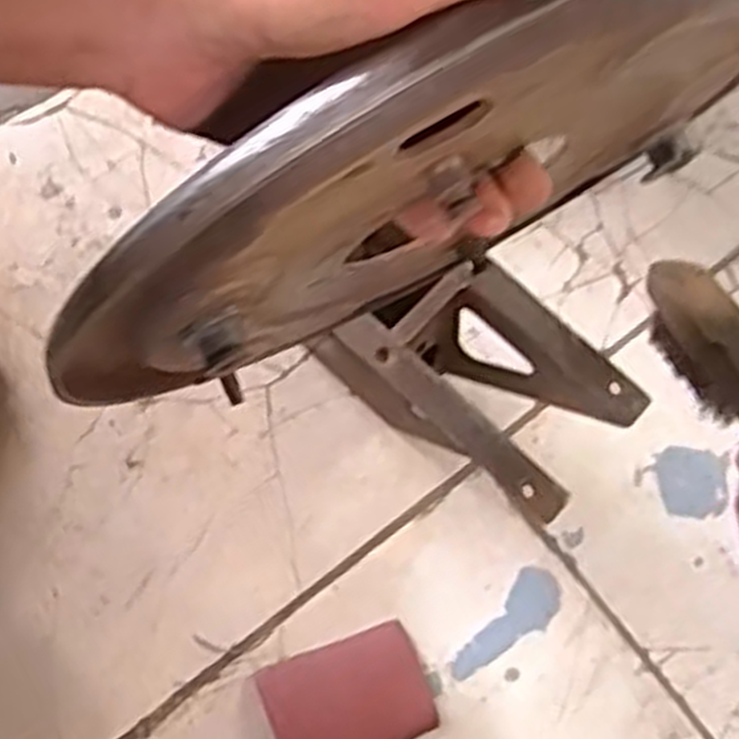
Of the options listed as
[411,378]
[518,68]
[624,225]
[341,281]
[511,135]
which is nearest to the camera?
[518,68]

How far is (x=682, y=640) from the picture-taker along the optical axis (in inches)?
28.27

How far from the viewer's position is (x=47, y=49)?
0.797 feet

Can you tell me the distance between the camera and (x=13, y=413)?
68.4 centimetres

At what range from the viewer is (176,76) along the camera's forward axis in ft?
0.83

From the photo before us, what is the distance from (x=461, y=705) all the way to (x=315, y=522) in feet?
0.48

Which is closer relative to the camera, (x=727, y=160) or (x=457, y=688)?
(x=457, y=688)

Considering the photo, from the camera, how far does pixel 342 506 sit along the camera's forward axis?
2.324 ft

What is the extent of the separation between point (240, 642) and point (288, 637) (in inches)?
1.22

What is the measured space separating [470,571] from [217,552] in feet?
0.55

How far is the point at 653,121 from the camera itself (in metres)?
0.40

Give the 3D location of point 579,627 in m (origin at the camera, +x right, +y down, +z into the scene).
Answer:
(0.136, 0.168, 0.711)

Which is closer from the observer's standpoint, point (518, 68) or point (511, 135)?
point (518, 68)

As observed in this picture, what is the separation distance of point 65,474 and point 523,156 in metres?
0.45

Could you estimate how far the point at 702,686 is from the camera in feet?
2.33

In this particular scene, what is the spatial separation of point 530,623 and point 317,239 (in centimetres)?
45.6

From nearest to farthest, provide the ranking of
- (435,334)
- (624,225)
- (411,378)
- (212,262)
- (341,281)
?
(212,262)
(341,281)
(411,378)
(435,334)
(624,225)

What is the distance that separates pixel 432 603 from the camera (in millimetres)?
700

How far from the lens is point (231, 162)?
0.24 m

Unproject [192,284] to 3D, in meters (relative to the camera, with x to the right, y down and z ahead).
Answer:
(-0.050, -0.024, 0.290)

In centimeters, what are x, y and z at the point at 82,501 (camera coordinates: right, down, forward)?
(-18.9, 8.7, 67.7)

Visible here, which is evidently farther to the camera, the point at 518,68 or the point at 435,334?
the point at 435,334

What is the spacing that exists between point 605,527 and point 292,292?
0.43m
